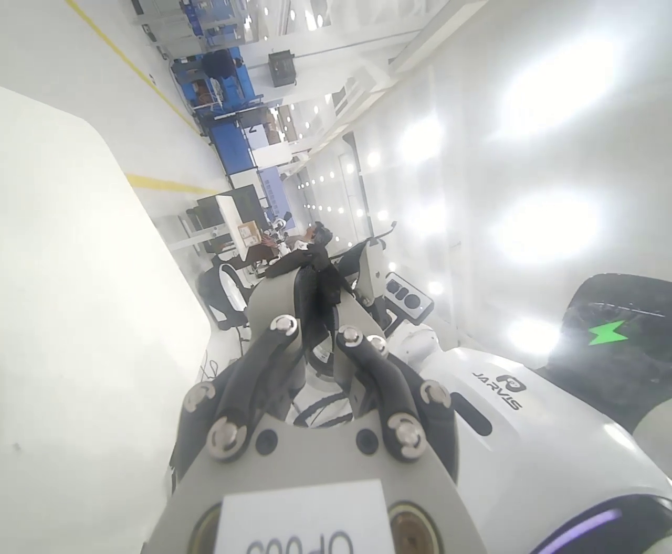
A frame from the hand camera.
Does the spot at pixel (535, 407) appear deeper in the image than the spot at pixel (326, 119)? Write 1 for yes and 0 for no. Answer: 0
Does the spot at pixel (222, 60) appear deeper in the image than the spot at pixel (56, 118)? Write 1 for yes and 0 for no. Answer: 1
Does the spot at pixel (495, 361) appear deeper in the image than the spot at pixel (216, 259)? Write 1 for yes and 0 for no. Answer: 0
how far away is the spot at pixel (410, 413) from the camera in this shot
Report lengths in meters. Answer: 0.067 m
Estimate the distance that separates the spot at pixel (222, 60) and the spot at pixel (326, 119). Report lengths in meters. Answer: 2.846 m
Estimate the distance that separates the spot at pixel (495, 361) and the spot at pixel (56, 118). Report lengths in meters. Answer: 0.902 m
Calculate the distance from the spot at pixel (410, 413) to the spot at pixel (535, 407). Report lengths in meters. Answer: 0.393 m
